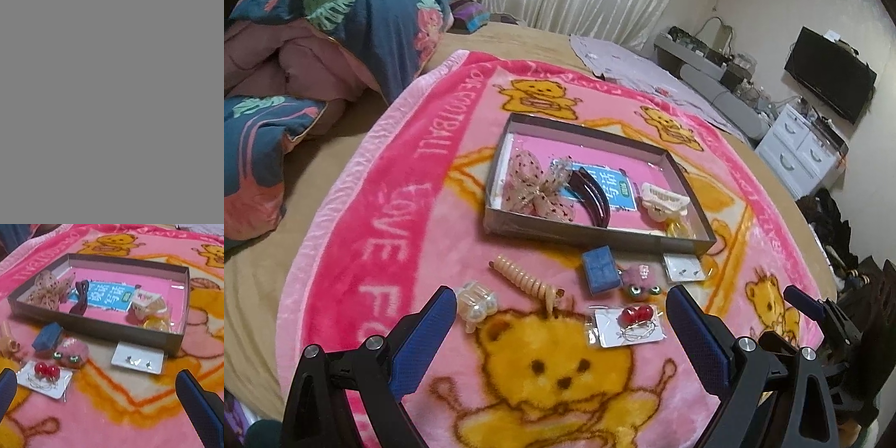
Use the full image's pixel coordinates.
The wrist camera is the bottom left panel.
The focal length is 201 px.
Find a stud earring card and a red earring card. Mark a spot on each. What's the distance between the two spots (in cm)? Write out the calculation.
Stud earring card: at (138, 360), depth ≈ 24.7 cm
Red earring card: at (46, 378), depth ≈ 22.9 cm
Offset in the image plane ≈ 11.7 cm
Depth offset = 24.7 - 22.9 = 1.8 cm
Straight-line distance = √(offset in the image plane² + depth offset²) = √(11.7² + 1.8²) = 11.8 cm
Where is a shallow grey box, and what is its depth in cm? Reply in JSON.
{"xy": [98, 332], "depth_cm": 28.5}
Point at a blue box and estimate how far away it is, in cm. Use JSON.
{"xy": [47, 339], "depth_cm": 26.5}
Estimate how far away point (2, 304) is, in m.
0.396
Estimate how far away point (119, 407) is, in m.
0.203
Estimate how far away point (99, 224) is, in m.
0.735
